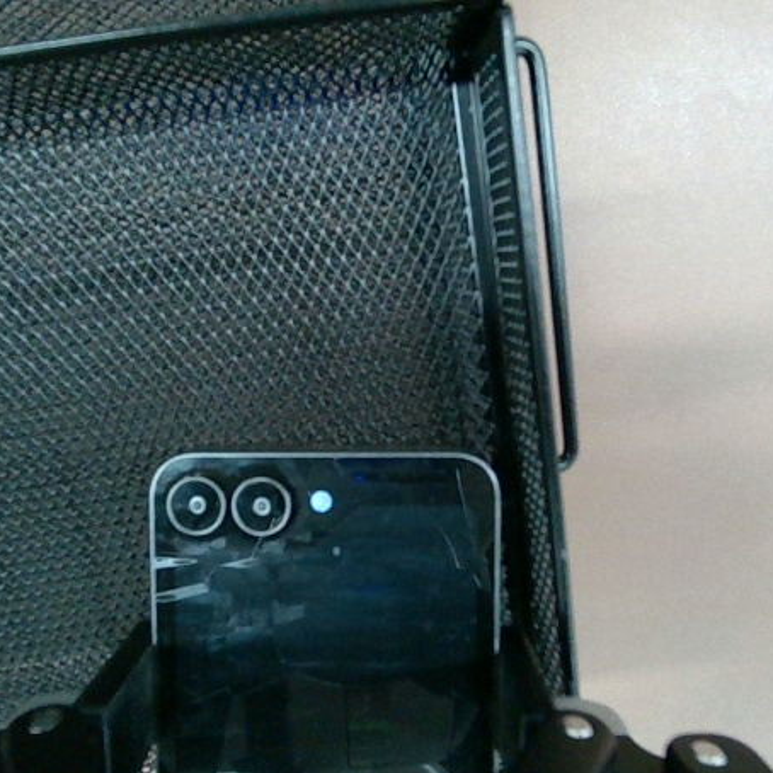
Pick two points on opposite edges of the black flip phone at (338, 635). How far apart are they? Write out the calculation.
True span ~ 7.4 cm
Endpoints: (154, 635), (498, 635)
Span in the image = 498 - 154 = 344 px
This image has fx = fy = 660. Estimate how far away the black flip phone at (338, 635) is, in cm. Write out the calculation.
Depth = focal length * true span / span in the image = 660 * 7.4 / 344 = 14.2 cm
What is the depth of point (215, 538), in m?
0.143
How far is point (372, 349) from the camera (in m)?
0.263
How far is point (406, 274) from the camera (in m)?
0.257
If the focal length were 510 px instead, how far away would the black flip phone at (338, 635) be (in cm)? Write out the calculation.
Depth = focal length * true span / span in the image = 510 * 7.4 / 344 = 11.0 cm
